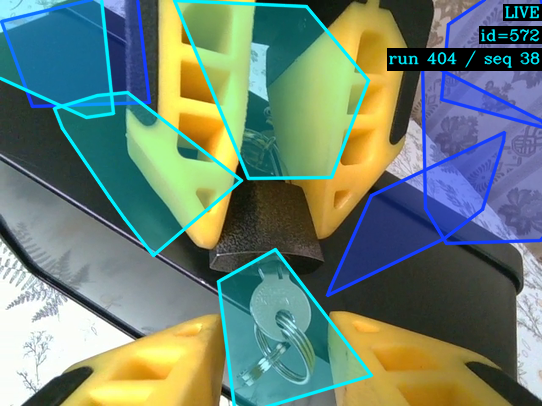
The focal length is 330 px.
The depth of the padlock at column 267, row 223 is 9.1 centimeters.
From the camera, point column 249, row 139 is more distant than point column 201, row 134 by 4.7 centimeters.
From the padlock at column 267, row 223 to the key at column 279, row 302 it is 2.1 centimeters.
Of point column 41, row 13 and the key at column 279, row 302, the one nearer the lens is the key at column 279, row 302.
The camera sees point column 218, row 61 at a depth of 7.2 centimeters.
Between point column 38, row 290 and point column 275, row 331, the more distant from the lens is point column 38, row 290.
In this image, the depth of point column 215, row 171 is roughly 7.9 centimeters.
